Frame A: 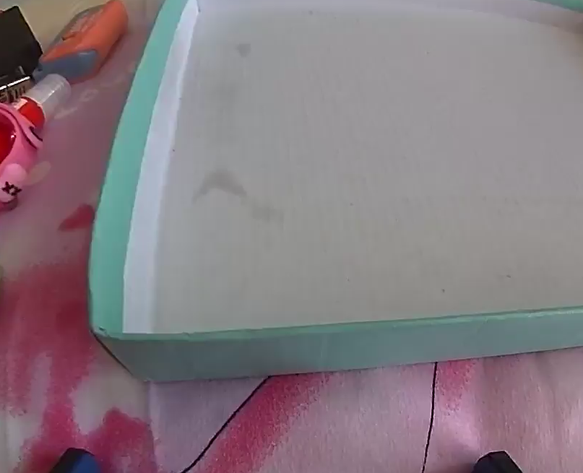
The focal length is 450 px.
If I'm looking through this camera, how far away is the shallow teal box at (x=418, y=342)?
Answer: 98 mm
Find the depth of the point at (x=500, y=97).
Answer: 189 mm
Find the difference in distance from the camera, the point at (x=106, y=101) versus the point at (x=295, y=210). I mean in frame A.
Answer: 52 mm
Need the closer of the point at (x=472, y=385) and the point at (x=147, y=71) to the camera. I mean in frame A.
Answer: the point at (x=472, y=385)
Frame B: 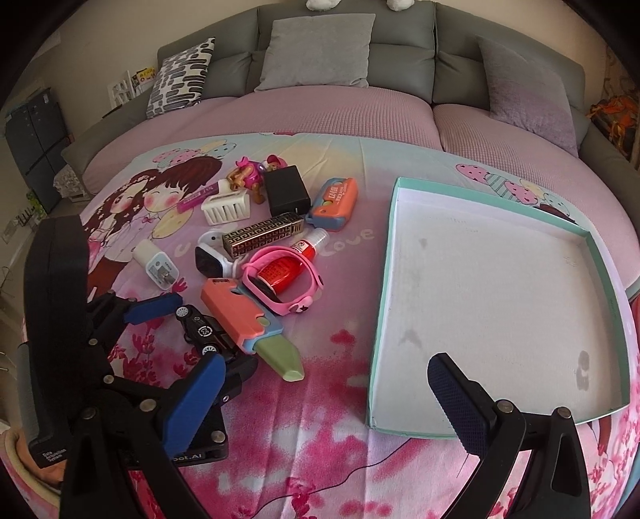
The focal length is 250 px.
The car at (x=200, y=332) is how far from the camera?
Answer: 157 mm
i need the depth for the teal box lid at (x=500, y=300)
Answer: 180 mm
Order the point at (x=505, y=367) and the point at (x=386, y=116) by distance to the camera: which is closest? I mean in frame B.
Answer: the point at (x=505, y=367)
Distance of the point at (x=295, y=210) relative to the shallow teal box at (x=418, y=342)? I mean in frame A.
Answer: 64 mm
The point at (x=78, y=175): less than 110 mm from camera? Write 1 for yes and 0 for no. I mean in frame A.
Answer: 0
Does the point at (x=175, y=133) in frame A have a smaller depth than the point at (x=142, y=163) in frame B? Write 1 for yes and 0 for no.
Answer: 1
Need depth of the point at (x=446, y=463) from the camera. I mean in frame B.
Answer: 118 mm
